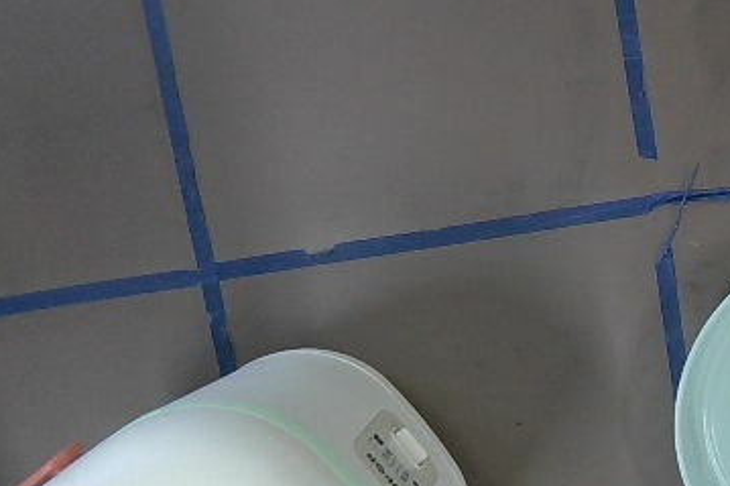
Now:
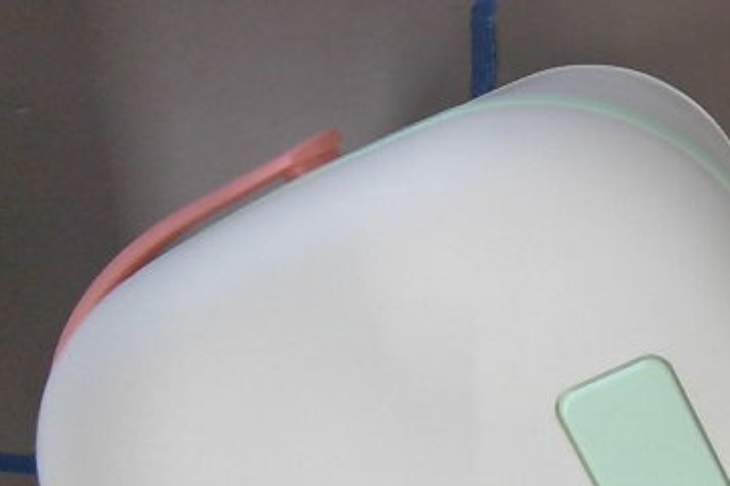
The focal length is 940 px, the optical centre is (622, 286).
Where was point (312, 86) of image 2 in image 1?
[112, 397]
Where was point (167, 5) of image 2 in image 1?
[4, 363]
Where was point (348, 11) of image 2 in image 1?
[128, 342]
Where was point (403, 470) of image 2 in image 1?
out of view
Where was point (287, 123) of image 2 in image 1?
[99, 425]
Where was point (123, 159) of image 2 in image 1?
out of view
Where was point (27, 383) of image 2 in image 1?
out of view
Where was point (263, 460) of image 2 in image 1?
out of view
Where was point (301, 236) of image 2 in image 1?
out of view
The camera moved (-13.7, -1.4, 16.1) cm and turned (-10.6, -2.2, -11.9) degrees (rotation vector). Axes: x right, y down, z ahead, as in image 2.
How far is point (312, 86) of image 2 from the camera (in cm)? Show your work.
Same point in image 1: (112, 397)
Lens distortion: small
With the camera's turn undone = (112, 397) rotated by (10.6, 2.2, 11.9) degrees = (161, 121)
Parallax in x = 161 - 312 = -151 px
Pixels from centre = 161 - 622 = -461 px
Depth = (focal length * move right - pixels from centre * move ahead) / parallax = (940 * (-13.7) - (-461) * 16.1) / (-151) = (-12878 - (-7422.1)) / (-151) = -5455.9 / (-151) = 36.1 cm
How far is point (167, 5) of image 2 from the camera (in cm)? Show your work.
Same point in image 1: (4, 363)
Lens distortion: small
With the camera's turn undone = (4, 363) rotated by (10.6, 2.2, 11.9) degrees = (61, 65)
Parallax in x = 61 - 167 = -106 px
Pixels from centre = 61 - 622 = -561 px
Depth = (focal length * move right - pixels from centre * move ahead) / parallax = (940 * (-13.7) - (-561) * 16.1) / (-106) = (-12878 - (-9032.1)) / (-106) = -3845.9 / (-106) = 36.3 cm
